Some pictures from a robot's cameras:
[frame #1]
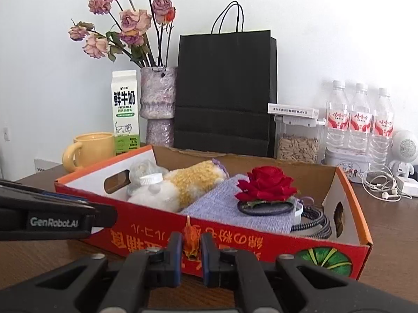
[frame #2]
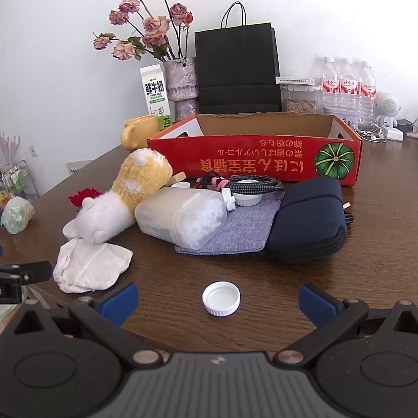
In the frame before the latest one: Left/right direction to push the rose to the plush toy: left.
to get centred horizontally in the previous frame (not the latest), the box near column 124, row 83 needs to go right.
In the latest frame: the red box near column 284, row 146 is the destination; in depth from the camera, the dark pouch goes farther
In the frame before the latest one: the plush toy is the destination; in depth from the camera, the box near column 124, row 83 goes closer
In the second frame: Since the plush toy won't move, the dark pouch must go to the left in the image to meet it.
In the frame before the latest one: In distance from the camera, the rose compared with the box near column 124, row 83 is closer.
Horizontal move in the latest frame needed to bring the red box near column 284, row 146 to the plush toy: left.
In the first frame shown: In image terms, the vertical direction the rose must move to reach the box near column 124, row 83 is up.
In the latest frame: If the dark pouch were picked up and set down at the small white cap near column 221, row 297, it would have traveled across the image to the left.
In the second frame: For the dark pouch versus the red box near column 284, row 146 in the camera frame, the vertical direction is down.
